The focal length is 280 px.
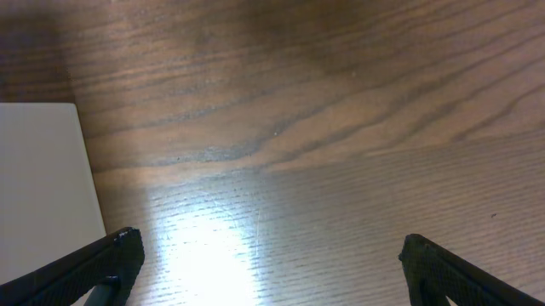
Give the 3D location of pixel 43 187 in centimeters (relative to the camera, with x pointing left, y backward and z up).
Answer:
(13.1, -15.8, -2.1)

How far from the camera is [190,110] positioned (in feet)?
0.647

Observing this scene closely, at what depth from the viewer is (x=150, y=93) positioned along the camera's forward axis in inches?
7.67

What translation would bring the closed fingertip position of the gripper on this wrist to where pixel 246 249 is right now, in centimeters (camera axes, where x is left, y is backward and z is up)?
(1.8, -12.1, -4.2)

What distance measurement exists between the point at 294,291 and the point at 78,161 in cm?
18.9

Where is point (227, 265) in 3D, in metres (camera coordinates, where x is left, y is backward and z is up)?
(0.033, -0.218, -0.090)

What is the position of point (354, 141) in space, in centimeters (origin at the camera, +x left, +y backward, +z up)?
(-6.3, -20.4, 0.8)

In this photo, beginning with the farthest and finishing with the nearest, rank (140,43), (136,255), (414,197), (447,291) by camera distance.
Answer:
(414,197) > (140,43) > (136,255) > (447,291)

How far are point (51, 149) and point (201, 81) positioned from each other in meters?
0.102

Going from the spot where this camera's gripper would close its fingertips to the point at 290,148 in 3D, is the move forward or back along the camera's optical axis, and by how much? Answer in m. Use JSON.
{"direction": "forward", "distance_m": 0.109}

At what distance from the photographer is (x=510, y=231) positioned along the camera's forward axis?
0.219 m

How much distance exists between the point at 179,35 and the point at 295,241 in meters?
0.174

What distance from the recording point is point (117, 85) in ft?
0.634

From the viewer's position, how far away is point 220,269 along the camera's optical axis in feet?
0.717

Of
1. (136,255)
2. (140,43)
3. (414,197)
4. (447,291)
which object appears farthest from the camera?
(414,197)

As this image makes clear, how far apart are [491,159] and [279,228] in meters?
0.170

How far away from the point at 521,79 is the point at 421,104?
0.246 feet

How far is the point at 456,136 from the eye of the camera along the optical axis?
0.673 feet

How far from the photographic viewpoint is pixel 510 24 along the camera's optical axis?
0.193 m

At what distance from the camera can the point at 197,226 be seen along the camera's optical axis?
0.696ft

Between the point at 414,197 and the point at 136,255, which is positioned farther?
the point at 414,197

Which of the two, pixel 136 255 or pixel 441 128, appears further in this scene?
pixel 441 128

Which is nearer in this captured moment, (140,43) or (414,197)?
(140,43)

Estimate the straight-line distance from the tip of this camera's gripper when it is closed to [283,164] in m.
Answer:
0.114

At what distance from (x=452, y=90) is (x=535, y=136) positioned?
7.5 centimetres

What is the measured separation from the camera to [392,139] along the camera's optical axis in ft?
0.671

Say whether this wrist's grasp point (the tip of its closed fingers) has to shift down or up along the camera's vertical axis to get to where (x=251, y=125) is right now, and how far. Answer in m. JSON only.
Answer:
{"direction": "up", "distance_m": 0.054}
